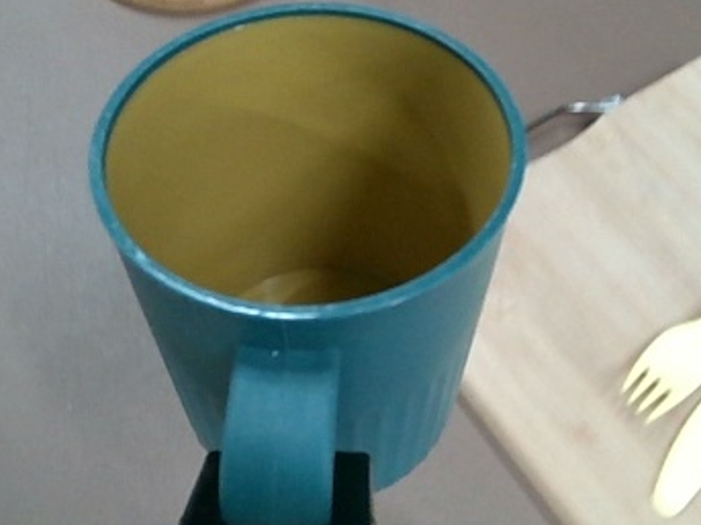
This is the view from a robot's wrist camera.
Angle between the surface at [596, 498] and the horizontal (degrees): 1
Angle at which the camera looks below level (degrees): 61
